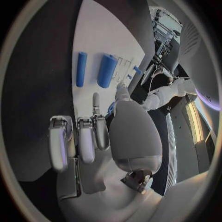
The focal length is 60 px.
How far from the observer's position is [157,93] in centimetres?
36.3

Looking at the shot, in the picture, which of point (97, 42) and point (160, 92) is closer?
point (97, 42)

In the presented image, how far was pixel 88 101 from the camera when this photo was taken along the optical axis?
185mm

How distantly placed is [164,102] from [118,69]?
0.42 metres

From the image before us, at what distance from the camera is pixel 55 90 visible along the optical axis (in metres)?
0.09

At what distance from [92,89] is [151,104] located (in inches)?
15.23

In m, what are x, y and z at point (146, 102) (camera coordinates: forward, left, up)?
(0.376, -0.246, 0.044)

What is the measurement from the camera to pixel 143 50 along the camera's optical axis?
0.24 m

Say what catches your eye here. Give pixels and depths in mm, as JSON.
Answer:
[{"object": "cylinders", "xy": [107, 70], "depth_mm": 115}]

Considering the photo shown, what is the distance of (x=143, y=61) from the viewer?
33.4 cm

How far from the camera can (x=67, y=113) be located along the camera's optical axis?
0.464 feet

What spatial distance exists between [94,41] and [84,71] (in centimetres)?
4.9

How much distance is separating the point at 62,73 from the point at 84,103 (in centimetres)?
9.9

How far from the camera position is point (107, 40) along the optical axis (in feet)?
0.32

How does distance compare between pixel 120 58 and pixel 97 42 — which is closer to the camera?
pixel 97 42

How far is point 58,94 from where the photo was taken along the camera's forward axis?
95 millimetres

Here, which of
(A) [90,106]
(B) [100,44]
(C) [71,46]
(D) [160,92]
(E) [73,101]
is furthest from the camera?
(D) [160,92]

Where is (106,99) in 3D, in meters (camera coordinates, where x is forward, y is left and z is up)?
(0.275, 0.016, 0.039)
